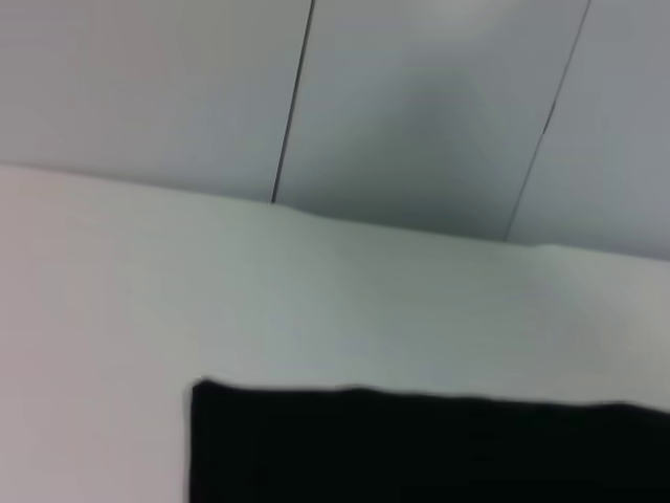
<question>More than 0.23 m between the camera and the black shirt at (419,451)? Yes or no?</question>
<answer>Yes.</answer>
<question>Distance from the grey panelled wall at (419,105) to the black shirt at (419,451)?</question>
<answer>I'd say 0.547 m.</answer>
<question>The grey panelled wall at (419,105) vs the spot at (610,349): is the first one nearer the camera? Yes or no?</question>
<answer>No.</answer>
<question>Which one is closer to the lens, the spot at (442,234) or the spot at (213,188), in this image?</question>
<answer>I'd say the spot at (213,188).</answer>
<question>Compute the depth of the spot at (422,213) in camera coordinates.</question>
<answer>That's 0.926 m.</answer>
<question>camera to the spot at (303,387) distance pls</question>
<answer>Depth: 0.462 m.</answer>
